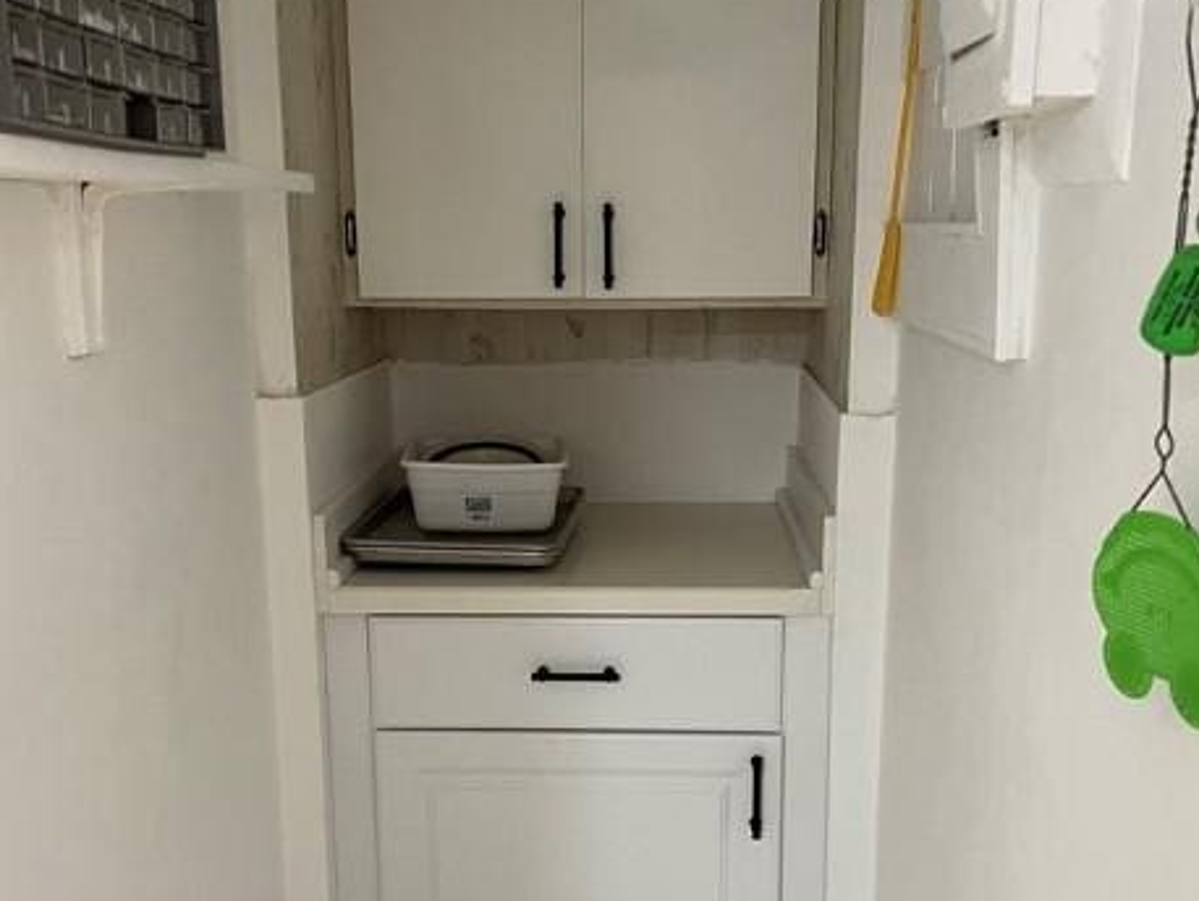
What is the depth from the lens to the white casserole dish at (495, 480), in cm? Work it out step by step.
Edges: (404, 483), (564, 483)
Real size parallel to the image plane ≈ 23.7 cm
Size in pixels = 564 - 404 = 160 px
Focal length ≈ 1500 px
Depth = focal length · real size / size in pixels = 1500 · 23.7 / 160 = 222.2 cm
